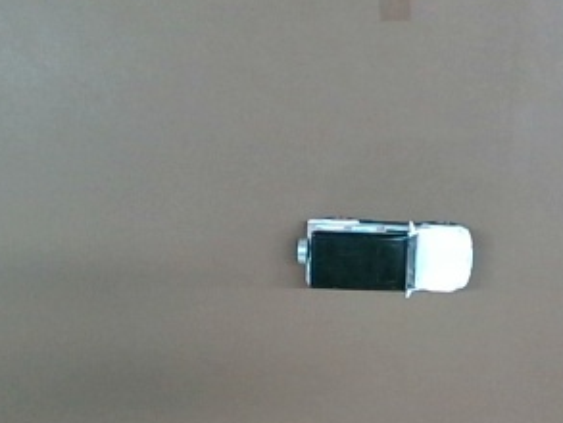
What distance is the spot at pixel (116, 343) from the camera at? ~62.1 cm
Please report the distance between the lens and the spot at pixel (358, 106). ~57.6 cm
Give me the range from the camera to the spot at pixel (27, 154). ~61.3 cm
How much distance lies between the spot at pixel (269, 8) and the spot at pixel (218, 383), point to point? ~29.6 cm
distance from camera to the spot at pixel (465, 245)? ~55.0 cm
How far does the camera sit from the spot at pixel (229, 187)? ~59.6 cm
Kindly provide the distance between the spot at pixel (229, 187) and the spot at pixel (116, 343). ~15.6 cm
